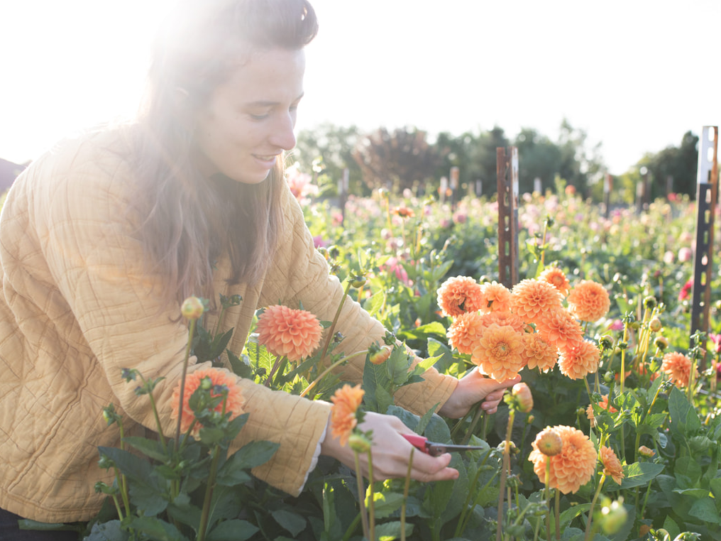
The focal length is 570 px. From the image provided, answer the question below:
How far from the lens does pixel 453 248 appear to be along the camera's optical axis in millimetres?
5240

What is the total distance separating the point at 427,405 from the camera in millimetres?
1285

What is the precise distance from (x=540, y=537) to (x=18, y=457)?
3.28 feet

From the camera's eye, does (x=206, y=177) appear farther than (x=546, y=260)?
No

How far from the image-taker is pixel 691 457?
126 cm

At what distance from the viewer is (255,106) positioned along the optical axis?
1053 mm

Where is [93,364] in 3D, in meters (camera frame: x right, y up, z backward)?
(-0.51, -0.18, -1.13)

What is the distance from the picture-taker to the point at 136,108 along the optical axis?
1131mm

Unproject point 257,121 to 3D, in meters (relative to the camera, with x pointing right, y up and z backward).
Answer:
(-0.19, 0.28, -1.07)

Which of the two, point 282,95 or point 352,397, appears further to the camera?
point 282,95

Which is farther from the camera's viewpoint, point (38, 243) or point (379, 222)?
point (379, 222)

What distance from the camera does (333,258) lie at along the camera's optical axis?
5.68 ft

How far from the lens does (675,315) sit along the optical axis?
10.9ft

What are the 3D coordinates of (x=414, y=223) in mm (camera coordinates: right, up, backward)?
(337, 286, -3507)

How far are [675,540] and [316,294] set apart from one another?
90cm

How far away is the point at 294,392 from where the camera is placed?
1289mm

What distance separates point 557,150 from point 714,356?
35196mm

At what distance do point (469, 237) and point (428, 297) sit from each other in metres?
3.79

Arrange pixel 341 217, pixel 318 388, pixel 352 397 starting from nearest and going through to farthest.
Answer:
pixel 352 397 → pixel 318 388 → pixel 341 217

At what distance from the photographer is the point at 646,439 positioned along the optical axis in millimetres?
1436

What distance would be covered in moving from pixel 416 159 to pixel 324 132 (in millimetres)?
24327

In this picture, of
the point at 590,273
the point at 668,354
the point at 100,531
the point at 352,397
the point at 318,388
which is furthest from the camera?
the point at 590,273

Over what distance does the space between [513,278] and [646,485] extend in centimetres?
91
